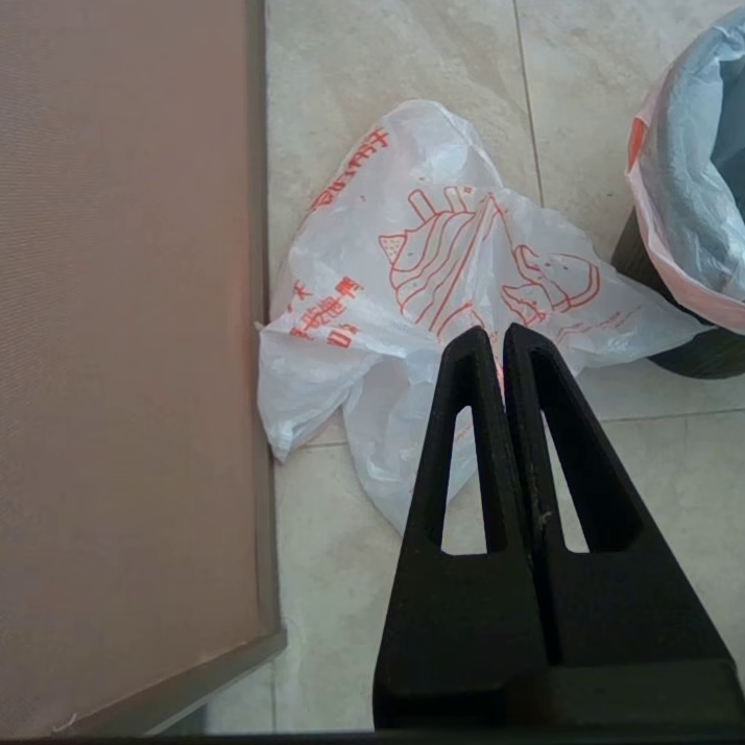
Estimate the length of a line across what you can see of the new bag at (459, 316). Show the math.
Real size ≈ 29.6 cm
Endpoints: (348, 445), (553, 209)
Apparent size = √((553 - 348)² + (445 - 209)²) = 313 px
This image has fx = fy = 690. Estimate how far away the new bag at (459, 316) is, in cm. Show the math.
Depth = focal length · real size / apparent size = 690 · 29.6 / 313 = 65.3 cm
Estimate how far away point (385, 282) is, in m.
0.647
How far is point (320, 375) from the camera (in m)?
0.574
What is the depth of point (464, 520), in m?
0.670
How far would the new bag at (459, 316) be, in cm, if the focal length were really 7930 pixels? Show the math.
Depth = focal length · real size / apparent size = 7930 · 29.6 / 313 = 749.9 cm
